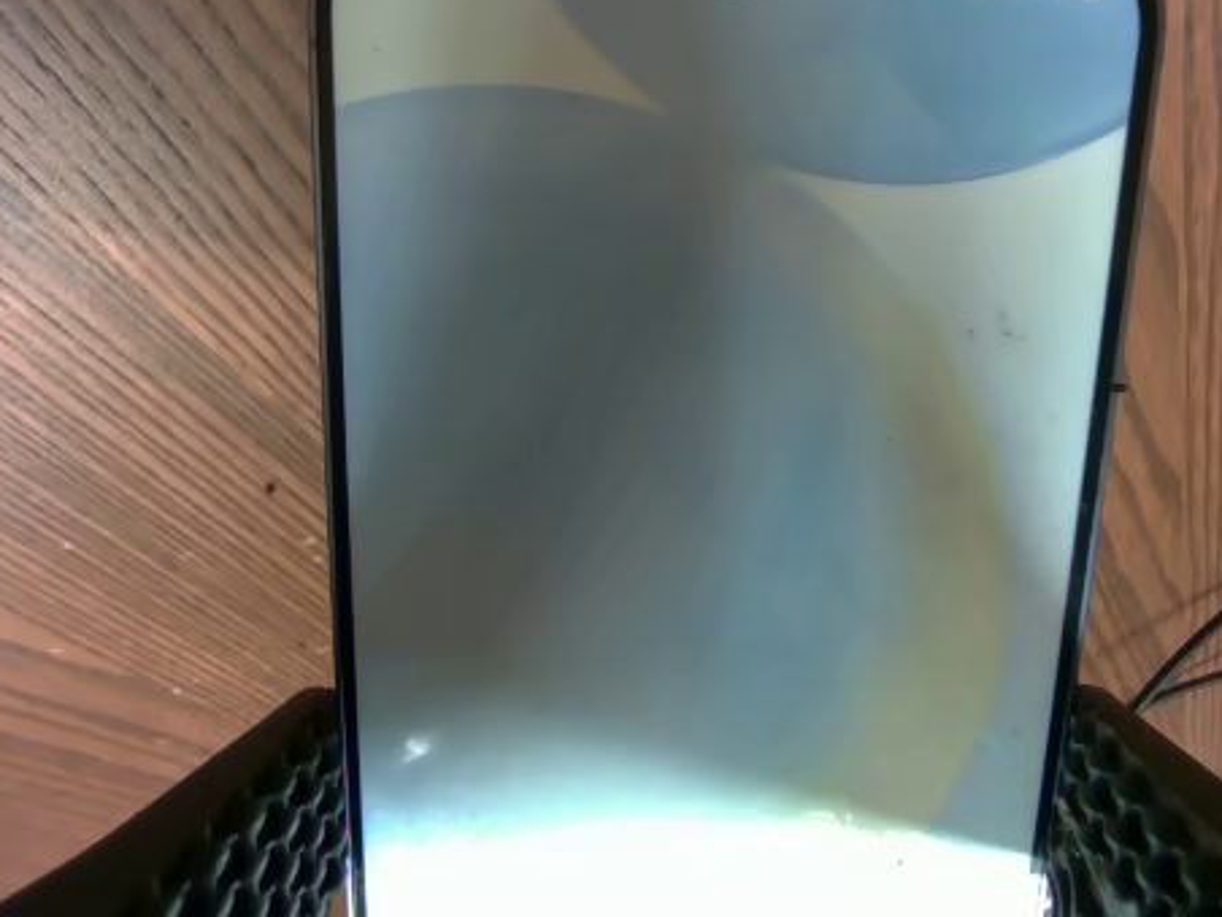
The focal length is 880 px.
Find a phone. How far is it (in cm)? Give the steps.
Pixel: (728, 182)
Endpoints: (325, 428), (1107, 428)
Apparent size = 1107 - 325 = 782 px
Real size ≈ 7.2 cm
Distance from the camera = focal length * real size / apparent size = 880 * 7.2 / 782 = 8.1 cm
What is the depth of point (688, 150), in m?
0.073
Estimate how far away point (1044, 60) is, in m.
0.072
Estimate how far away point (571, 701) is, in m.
0.087
